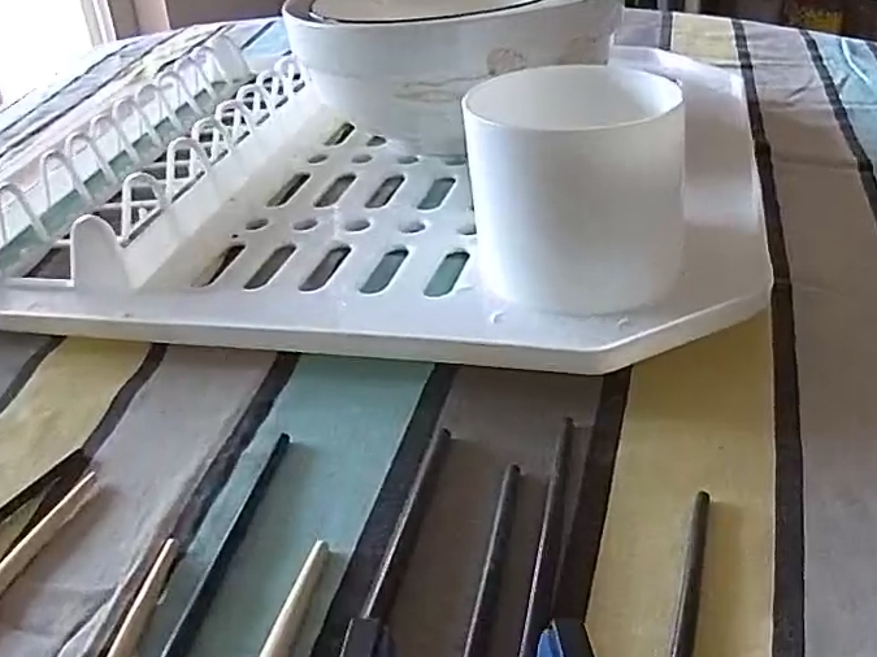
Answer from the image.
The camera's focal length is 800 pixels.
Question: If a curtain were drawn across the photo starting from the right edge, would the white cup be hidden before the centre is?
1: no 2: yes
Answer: 2: yes

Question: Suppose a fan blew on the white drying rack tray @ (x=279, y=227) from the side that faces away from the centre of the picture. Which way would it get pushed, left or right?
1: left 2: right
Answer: 2: right

